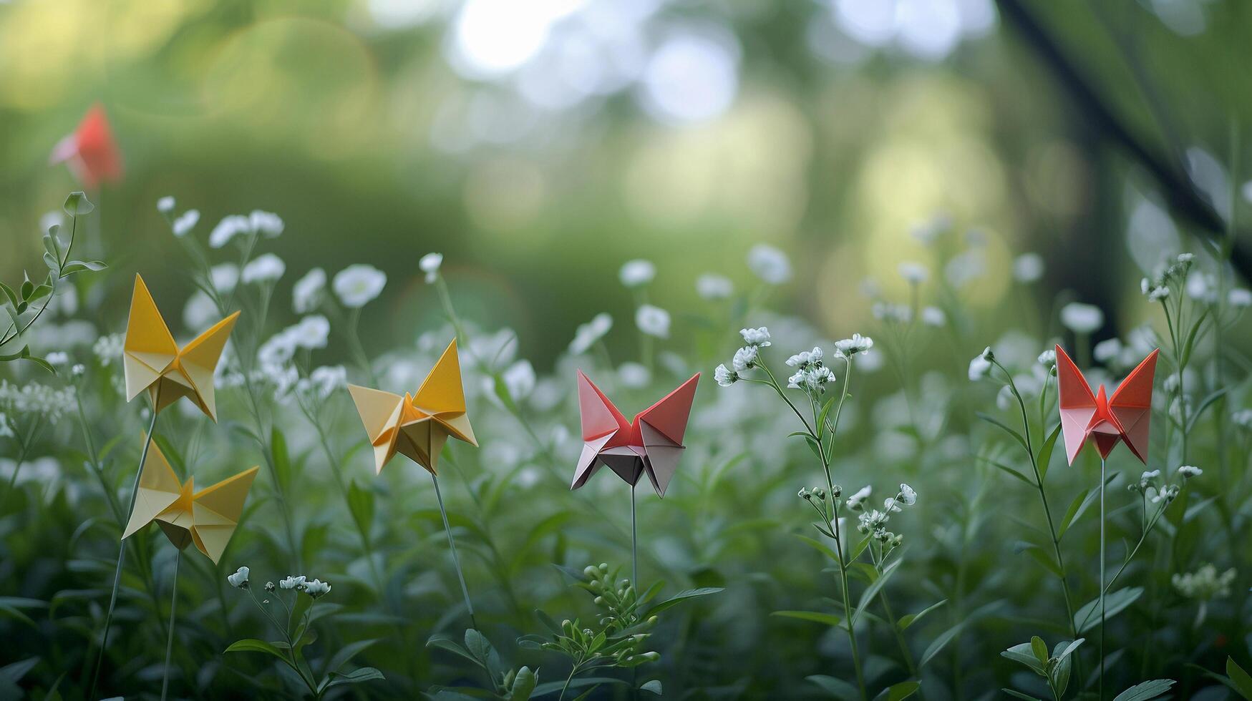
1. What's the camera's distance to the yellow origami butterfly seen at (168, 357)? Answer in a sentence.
The depth is 346 mm.
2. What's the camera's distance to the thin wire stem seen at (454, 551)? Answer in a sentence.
The depth is 353 mm.
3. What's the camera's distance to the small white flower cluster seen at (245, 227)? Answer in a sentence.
The depth is 464 mm.
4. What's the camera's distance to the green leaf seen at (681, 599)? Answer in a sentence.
The depth is 347 mm.
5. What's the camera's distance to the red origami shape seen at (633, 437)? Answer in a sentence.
The depth is 357 mm.
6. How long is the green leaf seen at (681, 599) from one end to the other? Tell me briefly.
32 mm or so.
